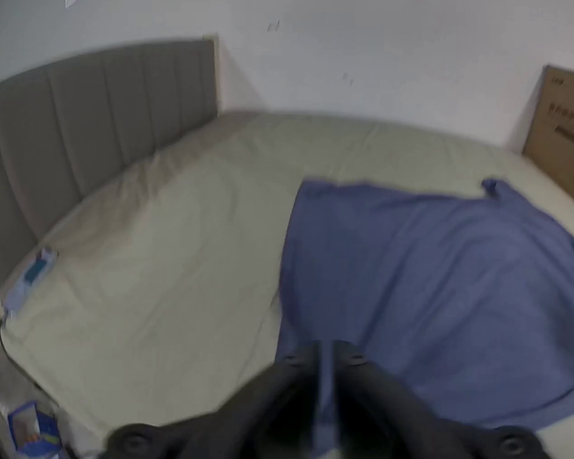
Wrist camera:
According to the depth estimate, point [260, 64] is 39.1 inches from the camera.
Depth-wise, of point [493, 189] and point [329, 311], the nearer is point [329, 311].
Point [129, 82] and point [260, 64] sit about 24.6 inches from each other.
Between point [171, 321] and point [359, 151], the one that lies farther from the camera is point [359, 151].
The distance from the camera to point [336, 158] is 24.9 inches.
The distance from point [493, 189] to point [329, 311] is 21.8 inches.
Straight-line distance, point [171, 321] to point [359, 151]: 24.3 inches.
